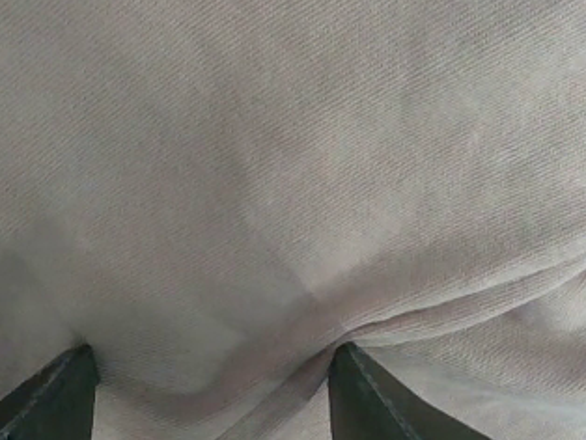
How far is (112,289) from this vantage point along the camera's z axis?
0.139m

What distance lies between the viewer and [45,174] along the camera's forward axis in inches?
5.08

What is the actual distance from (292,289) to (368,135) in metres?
0.033

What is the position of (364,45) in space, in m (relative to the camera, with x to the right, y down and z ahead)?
(0.011, -0.028, 0.121)

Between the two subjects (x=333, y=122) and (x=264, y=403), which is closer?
(x=333, y=122)

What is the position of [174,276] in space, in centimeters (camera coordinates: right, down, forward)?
(-2.3, 1.1, 13.9)

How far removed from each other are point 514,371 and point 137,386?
77mm

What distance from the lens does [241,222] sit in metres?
0.135

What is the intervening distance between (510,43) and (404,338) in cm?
6.0

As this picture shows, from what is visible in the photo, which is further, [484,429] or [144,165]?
[484,429]

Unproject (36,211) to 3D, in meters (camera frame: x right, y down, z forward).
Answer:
(-0.047, -0.002, 0.132)

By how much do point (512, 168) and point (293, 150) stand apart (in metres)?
0.038

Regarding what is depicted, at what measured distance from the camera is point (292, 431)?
0.518ft

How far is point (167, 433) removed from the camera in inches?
6.01

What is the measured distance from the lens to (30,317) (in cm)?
14.1

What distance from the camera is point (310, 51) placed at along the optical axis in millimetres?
123

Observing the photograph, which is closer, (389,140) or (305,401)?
(389,140)

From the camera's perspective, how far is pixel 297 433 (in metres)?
0.158

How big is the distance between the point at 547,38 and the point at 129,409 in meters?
0.105

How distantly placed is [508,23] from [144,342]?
8.7cm

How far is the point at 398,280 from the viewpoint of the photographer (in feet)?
0.460
